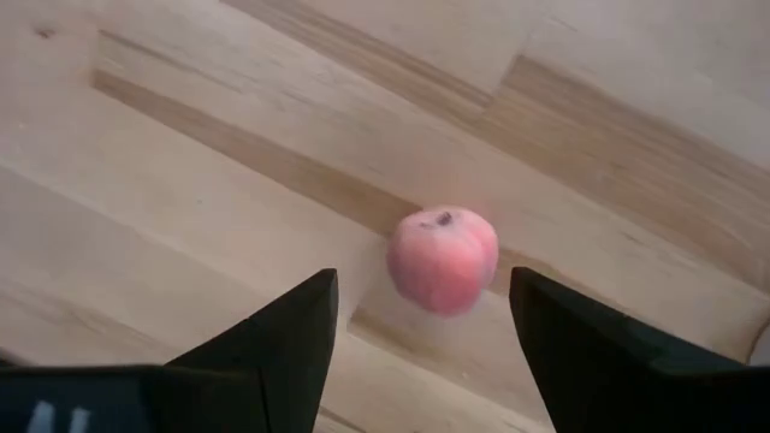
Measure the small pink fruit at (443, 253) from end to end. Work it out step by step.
Actual size ≈ 3.2 cm
Endpoints: (418, 304), (466, 209)
Size in pixels = √((466 − 418)² + (304 − 209)²) = 106 px
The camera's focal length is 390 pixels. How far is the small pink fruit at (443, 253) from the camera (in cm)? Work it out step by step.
Distance = focal length × actual size ÷ size in pixels = 390 × 3.2 ÷ 106 = 11.8 cm
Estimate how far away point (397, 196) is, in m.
0.132
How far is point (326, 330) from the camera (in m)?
0.092
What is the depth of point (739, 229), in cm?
12.4
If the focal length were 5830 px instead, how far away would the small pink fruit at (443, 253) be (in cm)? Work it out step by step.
Distance = focal length × actual size ÷ size in pixels = 5830 × 3.2 ÷ 106 = 176.0 cm
